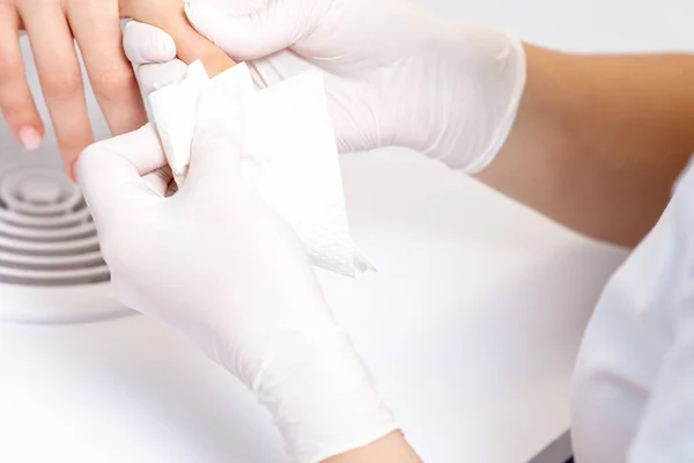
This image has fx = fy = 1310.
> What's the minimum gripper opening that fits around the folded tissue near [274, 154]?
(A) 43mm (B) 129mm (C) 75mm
C
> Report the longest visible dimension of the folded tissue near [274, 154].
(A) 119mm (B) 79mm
A
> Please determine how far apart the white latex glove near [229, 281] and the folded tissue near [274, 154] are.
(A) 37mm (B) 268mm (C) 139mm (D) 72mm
D
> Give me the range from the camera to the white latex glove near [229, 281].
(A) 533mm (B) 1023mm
A
